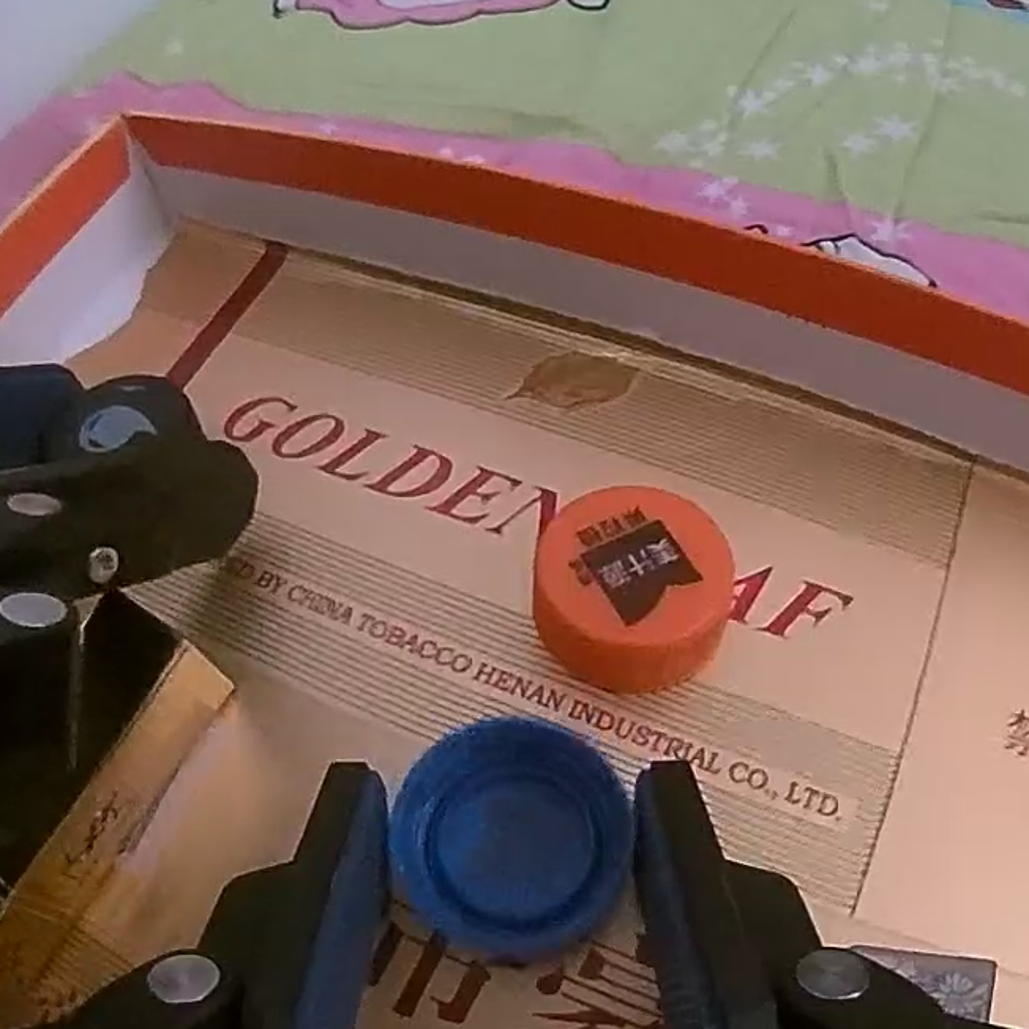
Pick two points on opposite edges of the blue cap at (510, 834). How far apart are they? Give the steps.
Actual size ≈ 3.2 cm
Opposite edges: (501, 963), (520, 717)
Size in pixels = √((520 - 501)² + (963 - 717)²) = 247 px
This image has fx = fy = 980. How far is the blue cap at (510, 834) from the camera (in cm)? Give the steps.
Depth = focal length × actual size / size in pixels = 980 × 3.2 / 247 = 12.7 cm
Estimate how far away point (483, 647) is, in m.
0.147
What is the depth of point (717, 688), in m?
0.141
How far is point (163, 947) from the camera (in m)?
0.125
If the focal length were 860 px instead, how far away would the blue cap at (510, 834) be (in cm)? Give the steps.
Depth = focal length × actual size / size in pixels = 860 × 3.2 / 247 = 11.1 cm
